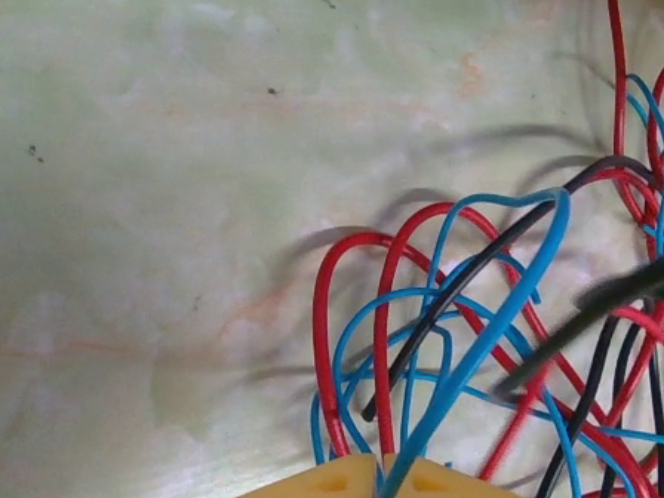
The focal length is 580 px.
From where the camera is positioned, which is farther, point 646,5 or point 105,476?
point 646,5

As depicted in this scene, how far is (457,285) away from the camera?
0.15 m

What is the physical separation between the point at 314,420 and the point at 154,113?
0.255 feet

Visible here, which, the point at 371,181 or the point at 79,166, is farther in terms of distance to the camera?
the point at 371,181

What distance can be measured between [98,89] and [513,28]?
5.00 inches

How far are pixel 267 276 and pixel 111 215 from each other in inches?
1.41

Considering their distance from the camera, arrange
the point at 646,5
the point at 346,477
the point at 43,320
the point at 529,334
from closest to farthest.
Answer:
the point at 346,477, the point at 43,320, the point at 529,334, the point at 646,5

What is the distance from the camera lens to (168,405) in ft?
0.41

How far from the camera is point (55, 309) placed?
0.378ft

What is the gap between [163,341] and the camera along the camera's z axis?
4.89 inches

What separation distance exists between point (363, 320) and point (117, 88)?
0.254 ft

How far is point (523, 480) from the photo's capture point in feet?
0.56

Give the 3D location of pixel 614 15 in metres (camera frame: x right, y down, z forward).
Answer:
(0.096, -0.079, 0.192)

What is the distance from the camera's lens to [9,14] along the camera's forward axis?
115mm

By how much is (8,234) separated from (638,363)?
0.626 feet

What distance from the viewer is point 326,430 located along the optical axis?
14.0 centimetres

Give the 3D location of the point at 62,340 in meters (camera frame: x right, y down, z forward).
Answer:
(-0.052, 0.018, 0.115)

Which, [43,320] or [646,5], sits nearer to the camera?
[43,320]

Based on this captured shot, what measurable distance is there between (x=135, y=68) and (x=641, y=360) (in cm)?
18.1

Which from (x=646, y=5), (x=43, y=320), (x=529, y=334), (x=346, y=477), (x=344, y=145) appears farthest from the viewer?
(x=646, y=5)

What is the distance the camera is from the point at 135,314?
122 mm

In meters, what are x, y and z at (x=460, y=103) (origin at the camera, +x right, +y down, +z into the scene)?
(0.038, -0.043, 0.169)

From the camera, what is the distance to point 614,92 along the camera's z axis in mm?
206
